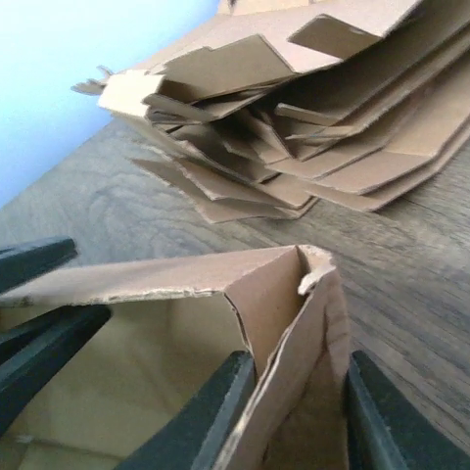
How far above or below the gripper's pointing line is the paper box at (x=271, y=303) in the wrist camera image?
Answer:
1.5 cm up
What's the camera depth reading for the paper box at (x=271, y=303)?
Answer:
9.7 cm
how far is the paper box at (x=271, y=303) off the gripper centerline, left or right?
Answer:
0.7 cm left
